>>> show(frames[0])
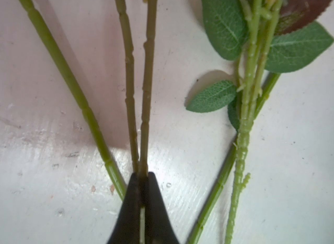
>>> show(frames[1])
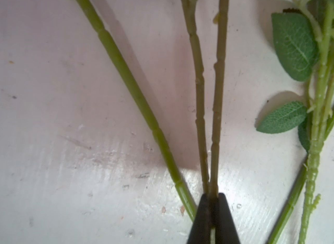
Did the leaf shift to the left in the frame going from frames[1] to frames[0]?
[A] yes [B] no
[A] yes
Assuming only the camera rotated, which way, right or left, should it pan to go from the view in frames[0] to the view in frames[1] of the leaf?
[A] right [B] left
[B] left
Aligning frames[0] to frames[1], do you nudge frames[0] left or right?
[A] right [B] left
[A] right
